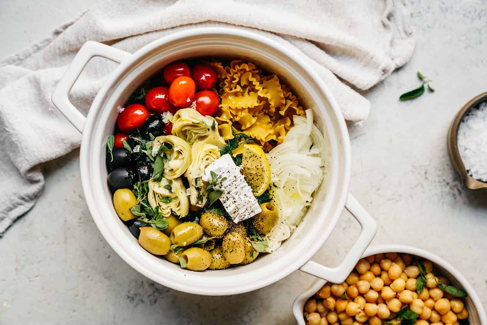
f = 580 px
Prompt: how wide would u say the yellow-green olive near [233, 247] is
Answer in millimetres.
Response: 20 millimetres, roughly.

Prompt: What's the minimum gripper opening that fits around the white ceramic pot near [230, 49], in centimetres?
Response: Around 23.8 centimetres, I'd say.

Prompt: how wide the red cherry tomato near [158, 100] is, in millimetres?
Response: Approximately 24 millimetres.

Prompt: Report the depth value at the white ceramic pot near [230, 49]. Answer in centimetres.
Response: Roughly 53.4 centimetres.

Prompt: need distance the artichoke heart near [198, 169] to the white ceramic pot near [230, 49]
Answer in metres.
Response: Roughly 0.115 metres in a straight line.

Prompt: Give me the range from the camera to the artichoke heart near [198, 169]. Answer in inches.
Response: I'd estimate 20.6 inches.

